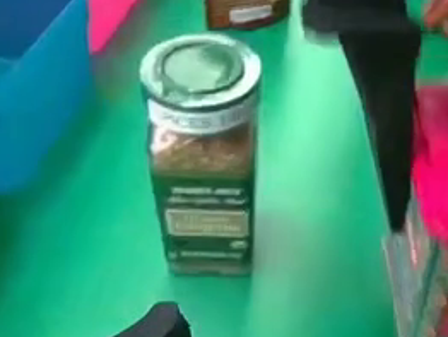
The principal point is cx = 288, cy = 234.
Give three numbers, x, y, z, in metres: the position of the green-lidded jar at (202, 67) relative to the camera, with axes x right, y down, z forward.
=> (-0.032, -0.062, 0.205)
